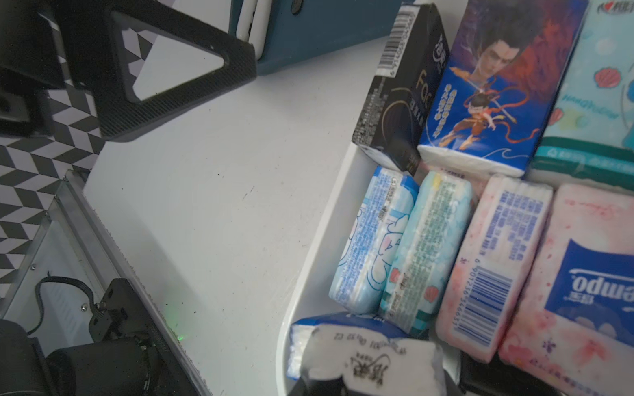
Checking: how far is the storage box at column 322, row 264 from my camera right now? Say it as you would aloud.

one hundred fifty-one millimetres

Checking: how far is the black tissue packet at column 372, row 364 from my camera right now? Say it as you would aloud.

sixty-four millimetres

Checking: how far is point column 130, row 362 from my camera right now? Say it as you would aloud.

two hundred fifty-three millimetres

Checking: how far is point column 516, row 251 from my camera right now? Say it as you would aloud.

one hundred four millimetres

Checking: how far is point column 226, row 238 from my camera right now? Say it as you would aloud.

two hundred sixty-two millimetres

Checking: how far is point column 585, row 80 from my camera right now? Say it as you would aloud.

one hundred four millimetres

